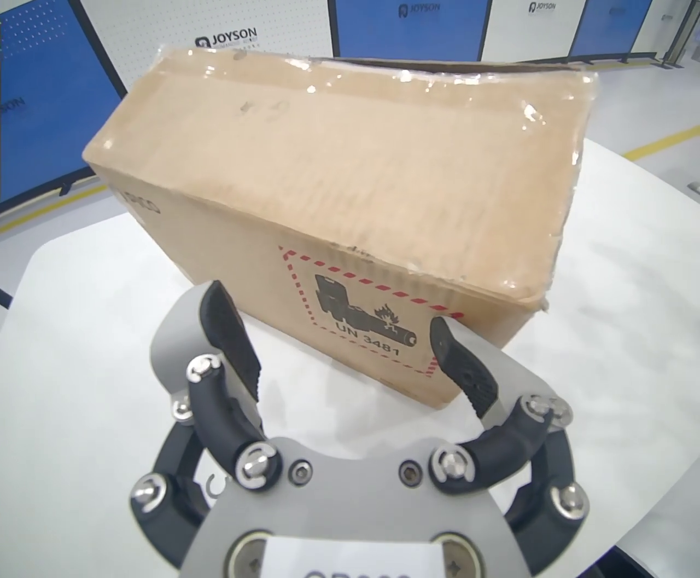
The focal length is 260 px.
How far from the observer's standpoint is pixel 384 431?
210mm

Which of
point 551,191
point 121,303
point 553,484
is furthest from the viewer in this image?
point 121,303

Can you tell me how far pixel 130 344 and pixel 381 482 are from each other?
338 millimetres

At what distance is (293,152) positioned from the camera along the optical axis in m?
0.124

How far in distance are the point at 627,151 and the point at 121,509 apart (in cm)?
289.1

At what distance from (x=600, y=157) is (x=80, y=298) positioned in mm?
843

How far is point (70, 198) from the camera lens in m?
1.672

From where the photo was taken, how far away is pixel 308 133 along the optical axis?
0.127 metres

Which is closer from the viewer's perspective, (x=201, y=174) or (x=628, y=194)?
(x=201, y=174)

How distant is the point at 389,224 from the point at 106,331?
0.362 metres

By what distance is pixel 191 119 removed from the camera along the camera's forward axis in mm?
145

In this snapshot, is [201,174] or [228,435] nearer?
[228,435]

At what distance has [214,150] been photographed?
133 millimetres

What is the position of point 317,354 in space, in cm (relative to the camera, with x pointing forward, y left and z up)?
(25.3, 3.8, -6.4)

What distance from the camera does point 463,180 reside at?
0.349 ft

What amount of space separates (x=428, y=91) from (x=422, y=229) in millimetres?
81

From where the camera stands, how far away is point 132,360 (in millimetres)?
264

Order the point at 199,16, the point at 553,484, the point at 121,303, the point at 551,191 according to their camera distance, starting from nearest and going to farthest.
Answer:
the point at 553,484 < the point at 551,191 < the point at 121,303 < the point at 199,16

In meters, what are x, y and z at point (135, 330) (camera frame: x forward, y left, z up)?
(0.287, 0.252, -0.048)

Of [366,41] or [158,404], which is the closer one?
[158,404]

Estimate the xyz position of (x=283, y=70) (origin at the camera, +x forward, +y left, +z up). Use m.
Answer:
(0.146, 0.043, 0.127)

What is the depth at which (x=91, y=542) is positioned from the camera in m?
0.172

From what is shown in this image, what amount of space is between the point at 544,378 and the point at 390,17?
2.751 metres
